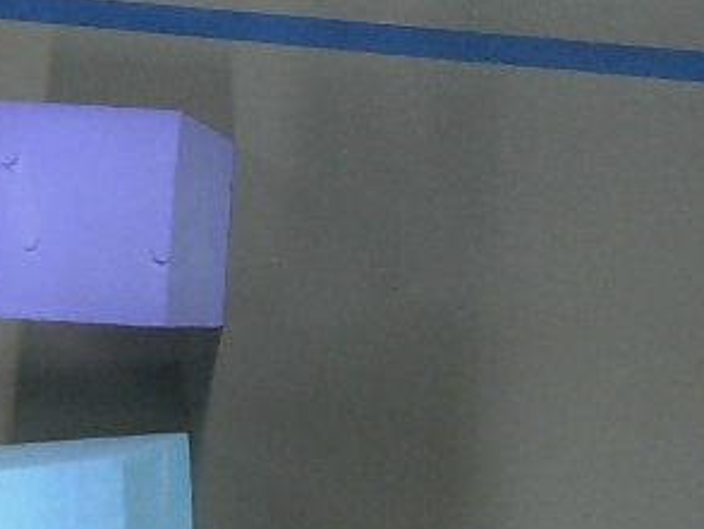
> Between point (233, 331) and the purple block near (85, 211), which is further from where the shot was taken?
Point (233, 331), I'd say.
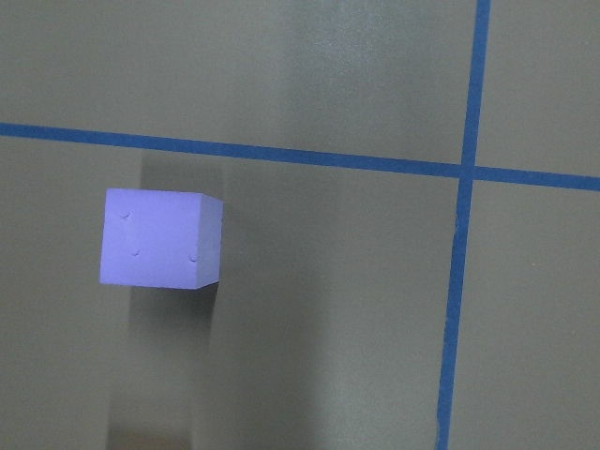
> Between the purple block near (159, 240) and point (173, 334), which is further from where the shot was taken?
Point (173, 334), I'd say.
